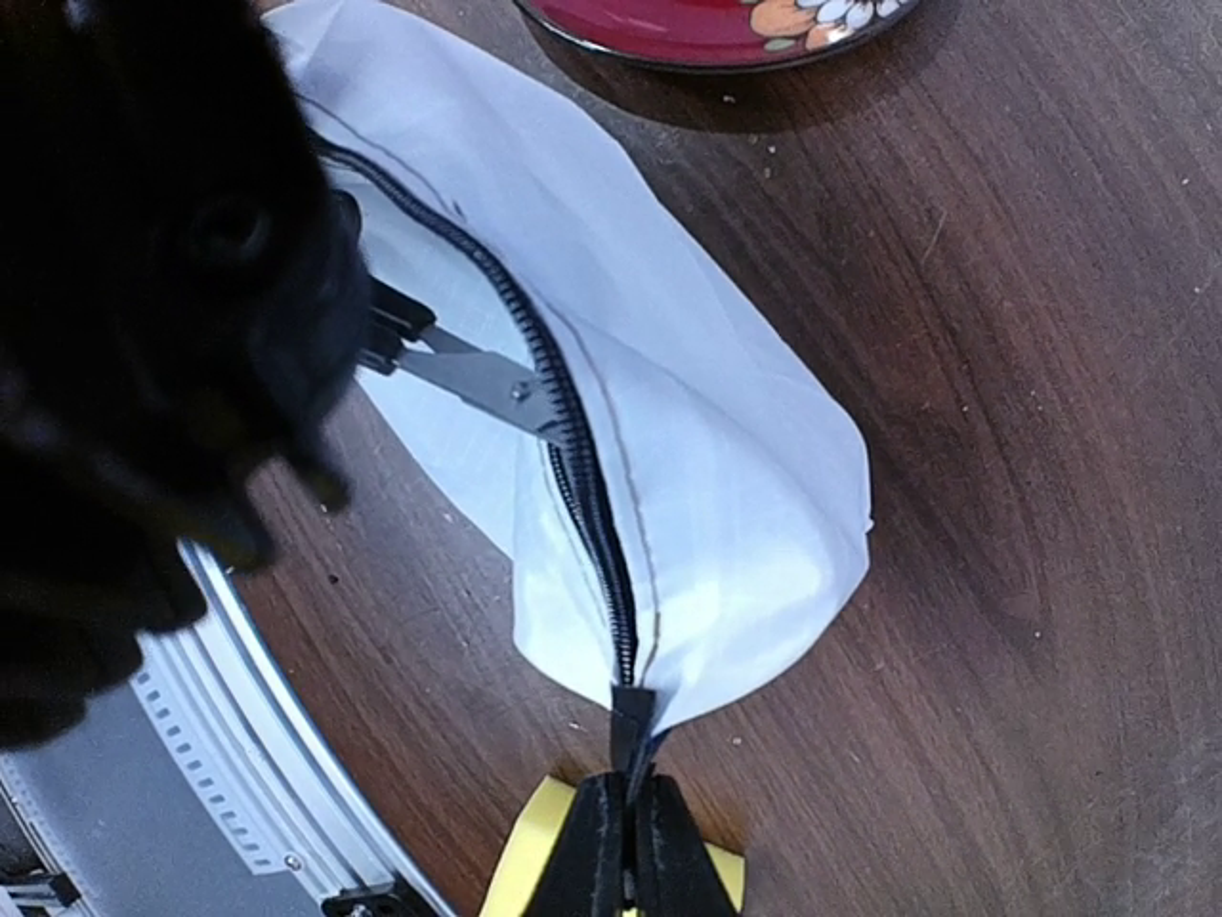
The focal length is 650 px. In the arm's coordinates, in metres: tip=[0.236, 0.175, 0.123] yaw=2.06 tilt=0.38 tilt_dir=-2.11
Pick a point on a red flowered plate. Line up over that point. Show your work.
Red flowered plate: pixel (663, 33)
Going straight down, the gripper lands at: (702, 593)
Offset right in the picture ≈ -0.004 m
Offset up in the picture ≈ 0.175 m
Picture right, in the arm's axes = (cos(yaw), sin(yaw)) = (cos(2.06), sin(2.06)) = (-0.470, 0.883)
Picture up, in the arm's axes = (-sin(yaw), cos(yaw)) = (-0.883, -0.470)
Move = offset right · picture right + offset up · picture up = -0.004 · (-0.470, 0.883) + 0.175 · (-0.883, -0.470) = (-0.153, -0.086) m
Target = tip + move = (0.236, 0.175) + (-0.153, -0.086) = (0.083, 0.089) m
Distance to move = √((-0.153)² + (-0.086)²) = 0.176 m
Lined up before moving (within 0.02 m)? 0.176 ≥ 0.02, so no
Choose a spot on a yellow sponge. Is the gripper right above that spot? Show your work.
Yellow sponge: pixel (537, 830)
Going straight down, the gripper lands at: (702, 593)
Offset right in the picture ≈ -0.053 m
Offset up in the picture ≈ -0.084 m
Picture right, in the arm's axes = (cos(yaw), sin(yaw)) = (cos(2.06), sin(2.06)) = (-0.470, 0.883)
Picture up, in the arm's axes = (-sin(yaw), cos(yaw)) = (-0.883, -0.470)
Move = offset right · picture right + offset up · picture up = -0.053 · (-0.470, 0.883) + (-0.084) · (-0.883, -0.470) = (0.099, -0.007) m
Target = tip + move = (0.236, 0.175) + (0.099, -0.007) = (0.335, 0.168) m
Distance to move = √(0.099² + (-0.007)²) = 0.099 m
Lined up (within 0.02 m)? 0.099 ≥ 0.02, so no
